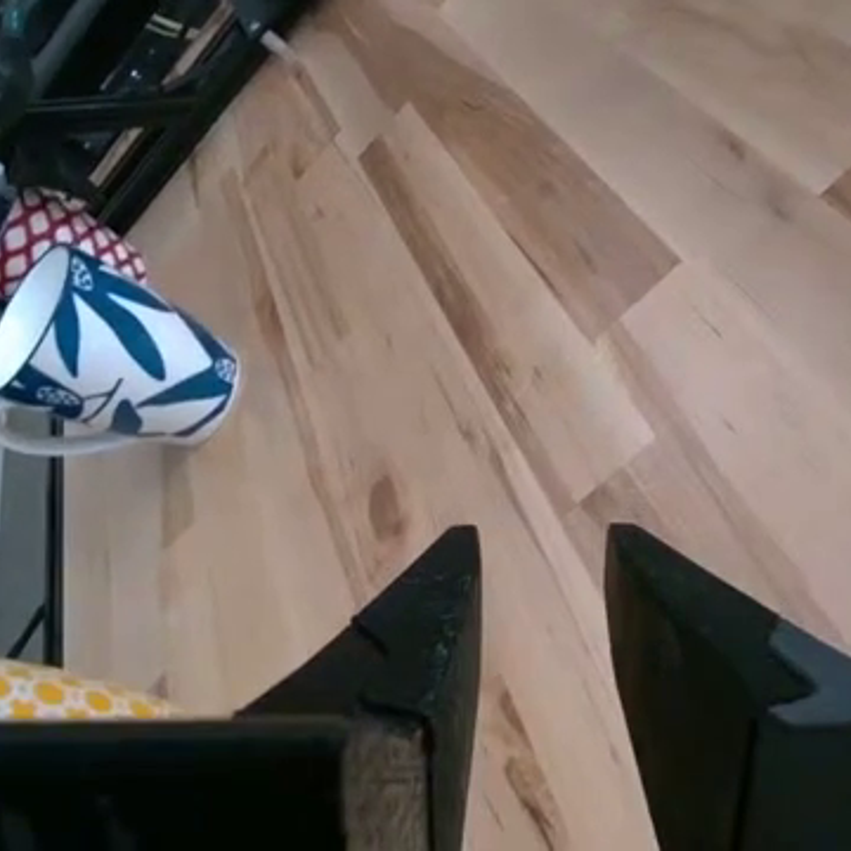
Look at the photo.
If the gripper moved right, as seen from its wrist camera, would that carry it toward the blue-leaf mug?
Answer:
no
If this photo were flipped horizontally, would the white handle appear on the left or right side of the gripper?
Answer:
right
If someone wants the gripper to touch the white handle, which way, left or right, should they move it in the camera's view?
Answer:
left
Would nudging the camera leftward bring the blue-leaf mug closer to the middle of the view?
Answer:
yes
